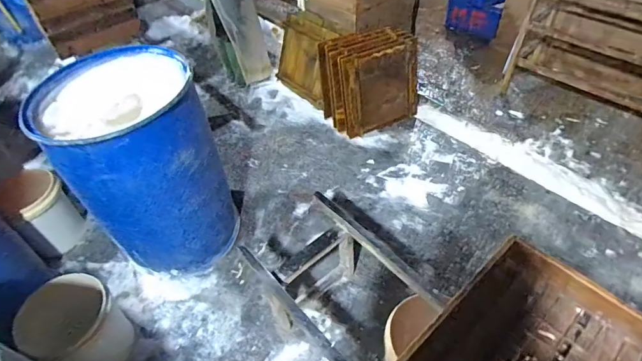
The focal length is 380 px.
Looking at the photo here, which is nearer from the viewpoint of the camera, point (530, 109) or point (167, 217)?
point (167, 217)

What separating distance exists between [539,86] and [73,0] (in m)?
2.90

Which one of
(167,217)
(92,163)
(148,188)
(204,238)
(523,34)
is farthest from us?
(523,34)

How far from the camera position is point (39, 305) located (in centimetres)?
143.9

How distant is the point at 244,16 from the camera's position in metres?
2.52

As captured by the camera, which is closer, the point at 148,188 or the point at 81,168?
the point at 81,168

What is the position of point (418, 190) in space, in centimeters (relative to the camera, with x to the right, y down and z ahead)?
(52.7, 5.1, 210.5)

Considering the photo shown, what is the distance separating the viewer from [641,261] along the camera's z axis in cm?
175.0

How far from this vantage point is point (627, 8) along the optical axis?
2.13 meters

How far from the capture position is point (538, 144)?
2.32 m

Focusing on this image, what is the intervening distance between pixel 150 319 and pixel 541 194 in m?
2.02

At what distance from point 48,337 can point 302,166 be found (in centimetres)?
142.8

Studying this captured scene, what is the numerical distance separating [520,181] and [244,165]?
1.56 m

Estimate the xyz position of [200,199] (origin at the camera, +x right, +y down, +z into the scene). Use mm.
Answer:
(-497, 78, 1583)

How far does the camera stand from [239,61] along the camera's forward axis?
2687mm

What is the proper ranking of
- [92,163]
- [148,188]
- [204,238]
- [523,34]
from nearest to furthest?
1. [92,163]
2. [148,188]
3. [204,238]
4. [523,34]

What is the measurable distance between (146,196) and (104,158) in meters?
0.22

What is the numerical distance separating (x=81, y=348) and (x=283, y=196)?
115.9 cm

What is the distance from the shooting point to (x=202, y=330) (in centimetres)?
166.4

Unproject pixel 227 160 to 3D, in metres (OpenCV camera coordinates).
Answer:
(-0.567, -0.120, 2.303)

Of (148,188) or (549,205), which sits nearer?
(148,188)

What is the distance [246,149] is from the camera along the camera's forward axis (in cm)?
237.9

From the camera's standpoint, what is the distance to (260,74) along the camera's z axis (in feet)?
9.24
